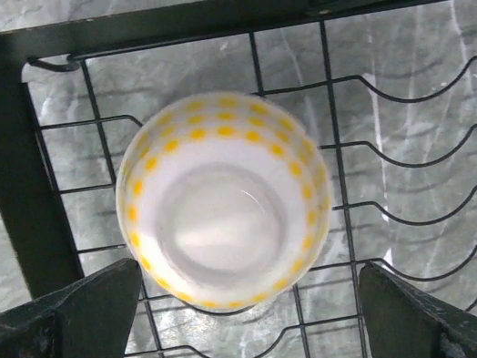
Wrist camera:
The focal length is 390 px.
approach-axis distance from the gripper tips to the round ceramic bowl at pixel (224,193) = 32 mm
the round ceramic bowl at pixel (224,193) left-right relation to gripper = Left
